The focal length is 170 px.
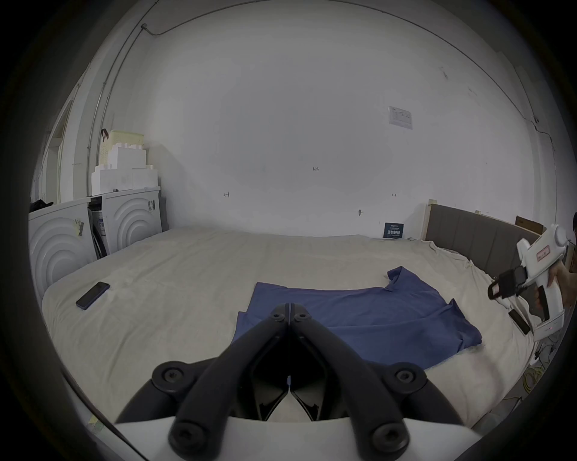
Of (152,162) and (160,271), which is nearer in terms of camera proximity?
(160,271)

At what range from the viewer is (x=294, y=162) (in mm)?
1112

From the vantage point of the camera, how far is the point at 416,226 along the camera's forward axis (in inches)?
45.03

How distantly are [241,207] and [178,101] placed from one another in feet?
3.93

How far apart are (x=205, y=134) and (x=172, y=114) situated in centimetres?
48.7

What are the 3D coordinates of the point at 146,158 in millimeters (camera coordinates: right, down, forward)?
(-1368, -699, 1161)

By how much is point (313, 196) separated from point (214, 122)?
0.96 meters

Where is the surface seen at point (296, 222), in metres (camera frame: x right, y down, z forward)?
(0.053, -0.060, 1.214)

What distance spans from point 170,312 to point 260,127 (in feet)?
3.95

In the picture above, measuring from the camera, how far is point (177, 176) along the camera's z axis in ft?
3.91

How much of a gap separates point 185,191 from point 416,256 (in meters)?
1.68

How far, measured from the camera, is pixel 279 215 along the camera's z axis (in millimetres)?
1211

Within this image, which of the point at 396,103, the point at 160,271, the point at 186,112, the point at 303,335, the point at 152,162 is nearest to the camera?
the point at 303,335

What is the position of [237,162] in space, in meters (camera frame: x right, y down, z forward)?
(-0.371, -0.502, 1.138)

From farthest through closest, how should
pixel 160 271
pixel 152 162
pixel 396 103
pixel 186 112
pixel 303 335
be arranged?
1. pixel 152 162
2. pixel 186 112
3. pixel 396 103
4. pixel 160 271
5. pixel 303 335

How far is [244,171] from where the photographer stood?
3.781 feet

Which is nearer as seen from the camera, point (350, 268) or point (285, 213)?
point (350, 268)

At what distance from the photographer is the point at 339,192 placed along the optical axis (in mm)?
1141

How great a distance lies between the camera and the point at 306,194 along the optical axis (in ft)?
3.81

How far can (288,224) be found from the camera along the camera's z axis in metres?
1.22

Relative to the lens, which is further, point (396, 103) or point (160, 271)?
point (396, 103)

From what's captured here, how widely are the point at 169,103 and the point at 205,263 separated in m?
1.56

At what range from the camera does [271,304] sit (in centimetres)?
44.6
